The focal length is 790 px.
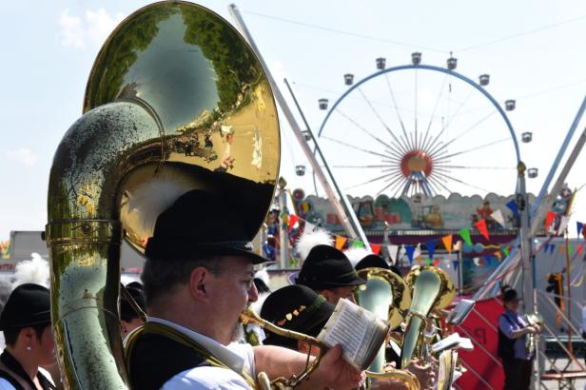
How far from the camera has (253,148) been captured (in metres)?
1.96

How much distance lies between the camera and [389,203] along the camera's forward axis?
39.5 metres

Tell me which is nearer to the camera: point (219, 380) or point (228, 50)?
point (219, 380)

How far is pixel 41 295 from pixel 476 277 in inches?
1236

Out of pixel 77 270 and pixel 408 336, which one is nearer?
pixel 77 270

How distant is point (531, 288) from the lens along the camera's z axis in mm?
12492

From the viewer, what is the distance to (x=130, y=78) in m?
1.84

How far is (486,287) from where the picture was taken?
1477 centimetres

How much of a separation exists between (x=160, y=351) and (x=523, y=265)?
11466mm

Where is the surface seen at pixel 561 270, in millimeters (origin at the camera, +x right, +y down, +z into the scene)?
(8144, 2292, 24078)

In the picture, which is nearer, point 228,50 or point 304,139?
point 228,50

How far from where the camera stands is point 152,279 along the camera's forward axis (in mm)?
1870

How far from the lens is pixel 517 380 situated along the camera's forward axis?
1080 centimetres

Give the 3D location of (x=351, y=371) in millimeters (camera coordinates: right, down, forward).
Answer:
(136, 411, 1849)

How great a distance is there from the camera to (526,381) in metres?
10.9

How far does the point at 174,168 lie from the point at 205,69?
25cm

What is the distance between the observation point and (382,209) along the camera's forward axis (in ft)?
129

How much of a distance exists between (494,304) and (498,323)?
1151 mm

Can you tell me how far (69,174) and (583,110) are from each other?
42.5 feet

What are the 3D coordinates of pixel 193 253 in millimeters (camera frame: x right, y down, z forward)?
(-228, 134, 1822)

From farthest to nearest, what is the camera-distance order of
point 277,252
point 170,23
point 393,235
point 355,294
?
point 393,235 > point 277,252 > point 355,294 > point 170,23

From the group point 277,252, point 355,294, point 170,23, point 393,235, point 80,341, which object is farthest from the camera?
point 393,235

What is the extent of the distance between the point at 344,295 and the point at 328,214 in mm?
36426
